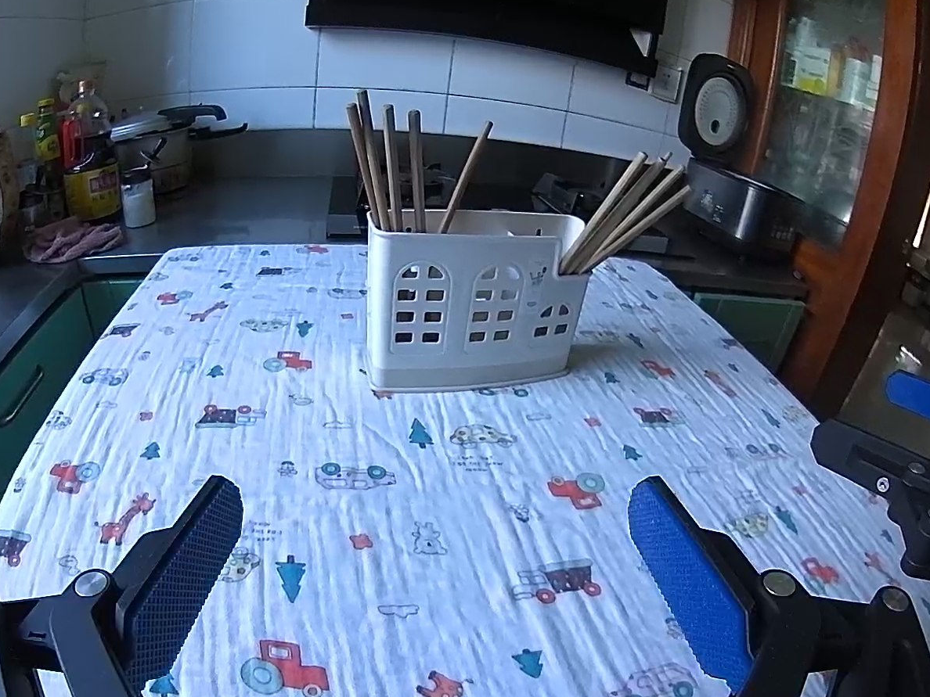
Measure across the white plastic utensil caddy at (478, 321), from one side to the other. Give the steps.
Actual span ≈ 15.9 cm
Edge pixels: (478, 211), (478, 388)
Span in the image = 388 − 211 = 177 px
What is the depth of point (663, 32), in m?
1.060
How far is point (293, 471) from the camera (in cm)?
32.9
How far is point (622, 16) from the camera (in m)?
0.960
